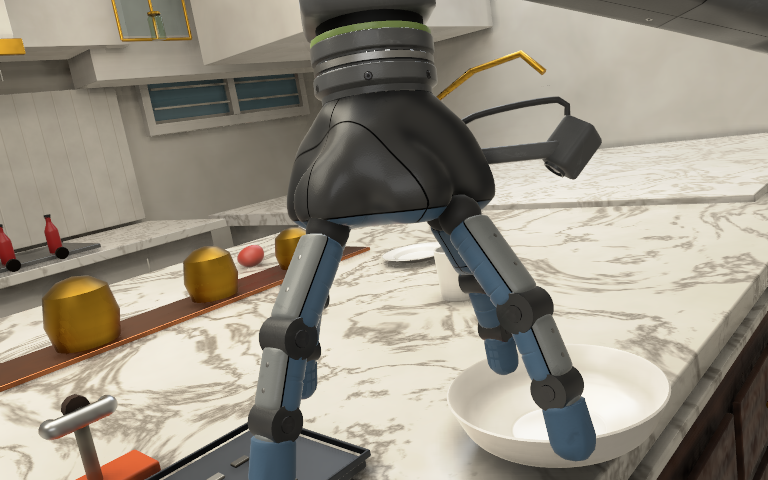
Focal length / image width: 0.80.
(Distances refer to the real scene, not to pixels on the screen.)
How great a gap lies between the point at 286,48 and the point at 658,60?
1778 mm

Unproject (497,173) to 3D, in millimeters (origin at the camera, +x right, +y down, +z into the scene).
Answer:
(534, -313, 2921)

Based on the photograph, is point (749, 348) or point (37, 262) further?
point (37, 262)

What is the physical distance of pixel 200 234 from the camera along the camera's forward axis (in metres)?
2.981

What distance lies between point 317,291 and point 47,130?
329.2cm

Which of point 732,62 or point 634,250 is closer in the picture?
point 634,250

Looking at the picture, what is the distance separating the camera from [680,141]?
9.734ft

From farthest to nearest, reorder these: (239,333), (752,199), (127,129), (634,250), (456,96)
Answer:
(456,96), (127,129), (752,199), (634,250), (239,333)

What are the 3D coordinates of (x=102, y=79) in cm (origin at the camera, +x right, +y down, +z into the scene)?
(-136.5, -77.8, 301.1)

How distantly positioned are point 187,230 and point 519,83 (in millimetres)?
1956

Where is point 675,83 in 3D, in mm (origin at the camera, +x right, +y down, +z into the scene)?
(1379, -740, 2937)

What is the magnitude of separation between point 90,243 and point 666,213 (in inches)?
89.30

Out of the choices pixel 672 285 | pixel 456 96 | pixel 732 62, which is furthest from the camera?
pixel 456 96

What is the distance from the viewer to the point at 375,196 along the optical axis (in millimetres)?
260

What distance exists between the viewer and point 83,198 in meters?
3.190

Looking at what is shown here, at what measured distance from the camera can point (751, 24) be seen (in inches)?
12.09

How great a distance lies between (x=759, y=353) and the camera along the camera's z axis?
48.92 inches

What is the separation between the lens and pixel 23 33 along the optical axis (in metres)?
2.683

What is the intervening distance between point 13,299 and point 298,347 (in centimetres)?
256.0

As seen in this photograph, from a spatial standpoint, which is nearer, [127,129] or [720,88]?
[720,88]

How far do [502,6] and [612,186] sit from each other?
1.797 metres

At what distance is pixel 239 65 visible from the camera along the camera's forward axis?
3.585 metres

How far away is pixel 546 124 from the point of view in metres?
3.420
